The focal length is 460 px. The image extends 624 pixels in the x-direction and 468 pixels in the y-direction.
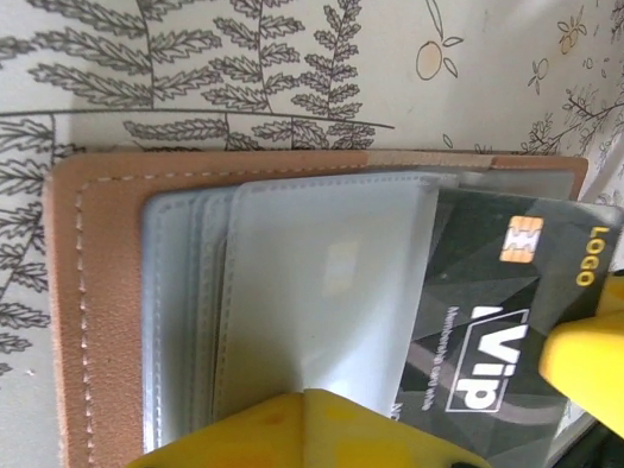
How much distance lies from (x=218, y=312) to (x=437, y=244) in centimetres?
5.2

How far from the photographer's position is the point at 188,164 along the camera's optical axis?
0.223 feet

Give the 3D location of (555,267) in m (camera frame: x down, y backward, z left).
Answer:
(0.008, -0.110, -0.057)

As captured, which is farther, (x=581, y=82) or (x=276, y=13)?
(x=581, y=82)

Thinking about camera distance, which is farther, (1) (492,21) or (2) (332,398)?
(1) (492,21)

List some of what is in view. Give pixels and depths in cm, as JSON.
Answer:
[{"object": "dark credit card", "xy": [505, 304], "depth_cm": 11.0}]

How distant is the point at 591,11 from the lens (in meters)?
0.140

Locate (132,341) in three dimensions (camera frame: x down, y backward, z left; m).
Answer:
(0.016, -0.069, 0.027)

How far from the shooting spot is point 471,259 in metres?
0.104

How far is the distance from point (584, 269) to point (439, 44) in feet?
0.207

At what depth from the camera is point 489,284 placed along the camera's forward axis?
0.352 ft

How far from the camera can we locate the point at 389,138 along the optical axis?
10.0 cm

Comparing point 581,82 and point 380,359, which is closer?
point 380,359

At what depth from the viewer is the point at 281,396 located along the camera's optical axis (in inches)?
3.47

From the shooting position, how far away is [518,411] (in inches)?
4.78

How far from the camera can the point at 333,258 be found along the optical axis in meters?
0.088

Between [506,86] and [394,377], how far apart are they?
0.080m
